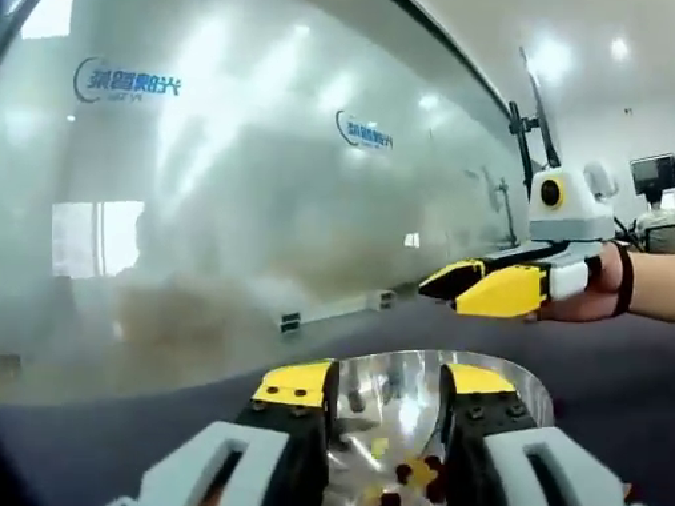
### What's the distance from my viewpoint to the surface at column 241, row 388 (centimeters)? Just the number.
40.9

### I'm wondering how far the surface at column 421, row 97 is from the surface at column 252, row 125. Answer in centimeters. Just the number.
84.2

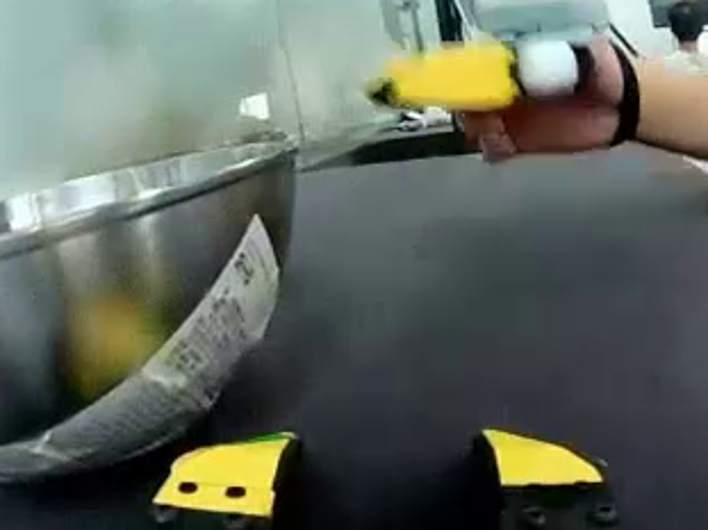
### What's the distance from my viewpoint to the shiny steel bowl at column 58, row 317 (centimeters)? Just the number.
8.0

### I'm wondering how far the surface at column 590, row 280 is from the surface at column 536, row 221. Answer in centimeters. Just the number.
12.3

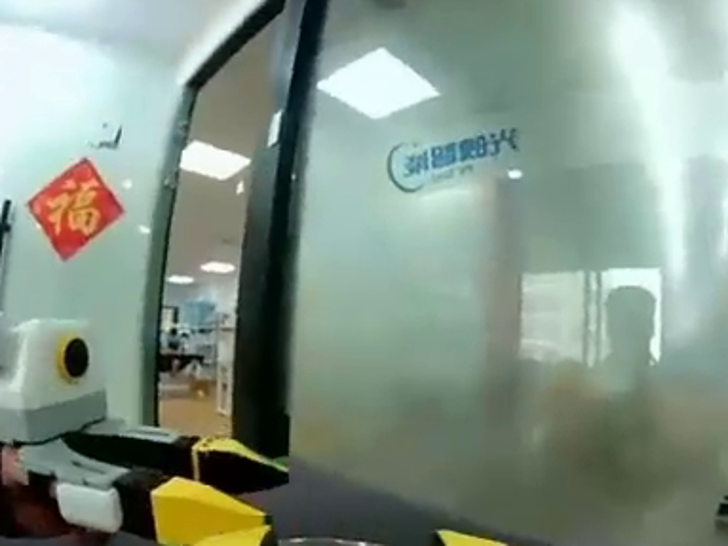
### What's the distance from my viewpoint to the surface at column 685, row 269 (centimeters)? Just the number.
36.4

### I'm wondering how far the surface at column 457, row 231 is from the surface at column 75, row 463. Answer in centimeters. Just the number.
54.7

